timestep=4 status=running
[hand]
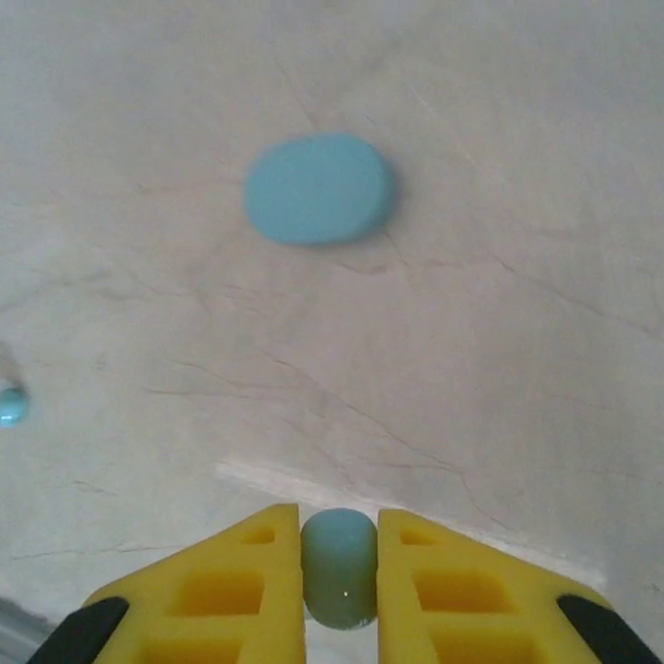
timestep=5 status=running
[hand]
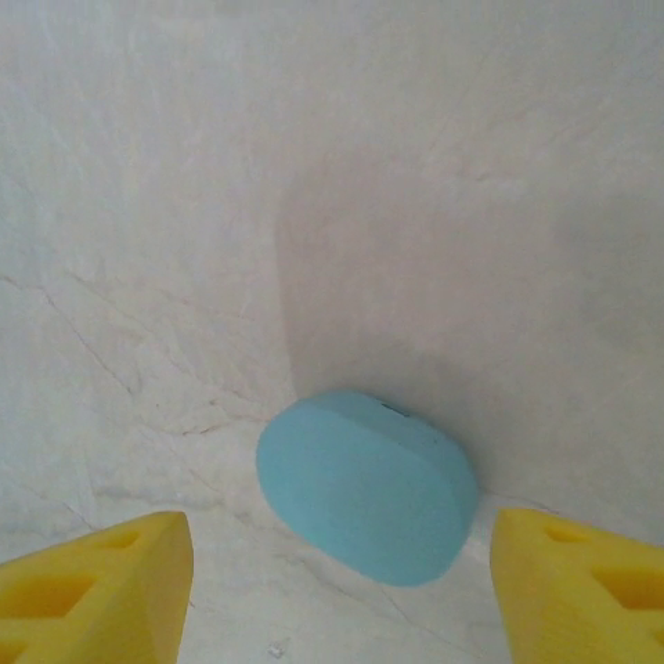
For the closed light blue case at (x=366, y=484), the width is 5.8 cm.
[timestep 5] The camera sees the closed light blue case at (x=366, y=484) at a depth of 13.5 cm.
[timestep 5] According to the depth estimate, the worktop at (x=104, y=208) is 19.7 cm from the camera.
